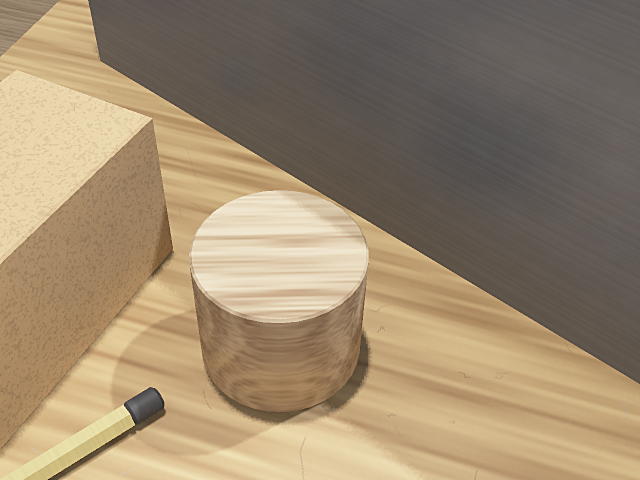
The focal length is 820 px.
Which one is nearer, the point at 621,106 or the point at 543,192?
the point at 621,106

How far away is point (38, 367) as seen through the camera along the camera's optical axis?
231mm

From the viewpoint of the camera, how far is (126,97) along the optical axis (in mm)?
340

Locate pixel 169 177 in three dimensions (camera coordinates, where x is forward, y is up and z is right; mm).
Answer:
(307, 23, -56)

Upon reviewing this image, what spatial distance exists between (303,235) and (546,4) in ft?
0.284

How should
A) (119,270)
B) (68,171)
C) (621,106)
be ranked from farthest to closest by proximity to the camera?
(119,270) → (68,171) → (621,106)

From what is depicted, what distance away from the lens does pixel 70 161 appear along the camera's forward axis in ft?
0.739

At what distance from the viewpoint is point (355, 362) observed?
0.810ft

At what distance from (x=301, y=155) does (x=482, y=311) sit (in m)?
0.086

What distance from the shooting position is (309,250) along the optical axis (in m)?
0.224

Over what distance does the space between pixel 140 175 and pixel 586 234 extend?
0.428 feet

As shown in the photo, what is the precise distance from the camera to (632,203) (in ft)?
0.700

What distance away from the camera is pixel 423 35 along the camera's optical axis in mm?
228

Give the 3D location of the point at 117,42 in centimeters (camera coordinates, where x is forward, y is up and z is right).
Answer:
(33.9, 8.2, -8.4)

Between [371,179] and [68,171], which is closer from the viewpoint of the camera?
[68,171]

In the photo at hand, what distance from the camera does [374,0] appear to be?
23.3cm

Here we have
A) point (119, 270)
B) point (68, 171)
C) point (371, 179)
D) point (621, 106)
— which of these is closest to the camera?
point (621, 106)

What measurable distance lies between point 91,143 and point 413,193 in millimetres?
103

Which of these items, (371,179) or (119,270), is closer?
(119,270)

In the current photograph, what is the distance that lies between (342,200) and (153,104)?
0.096 metres

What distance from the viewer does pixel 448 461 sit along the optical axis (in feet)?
0.753

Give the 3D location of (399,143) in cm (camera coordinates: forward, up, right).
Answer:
(26.0, 3.1, 2.5)

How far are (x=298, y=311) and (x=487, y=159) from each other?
7.4cm
